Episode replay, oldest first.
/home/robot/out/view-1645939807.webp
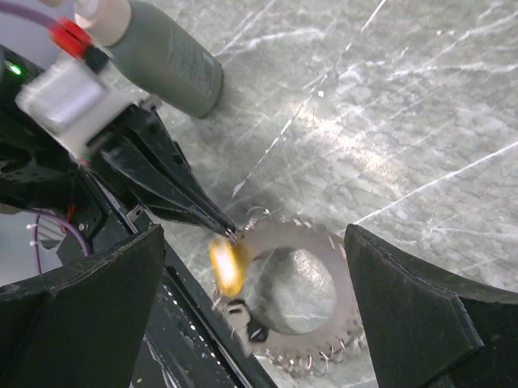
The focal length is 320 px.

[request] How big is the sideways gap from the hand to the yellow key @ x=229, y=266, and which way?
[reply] 2.6 centimeters left
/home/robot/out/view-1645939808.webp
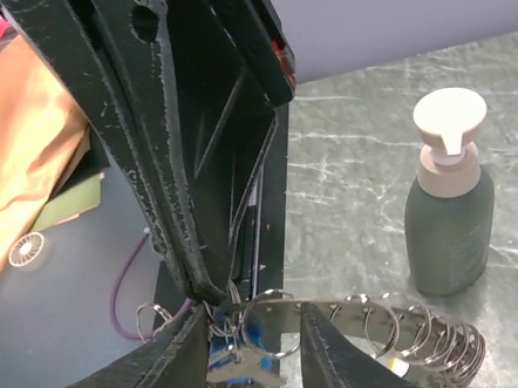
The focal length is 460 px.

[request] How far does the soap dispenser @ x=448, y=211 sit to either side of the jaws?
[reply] 14.6 centimeters right
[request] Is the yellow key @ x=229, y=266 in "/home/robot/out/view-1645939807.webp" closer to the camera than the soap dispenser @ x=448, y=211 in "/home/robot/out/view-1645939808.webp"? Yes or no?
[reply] yes
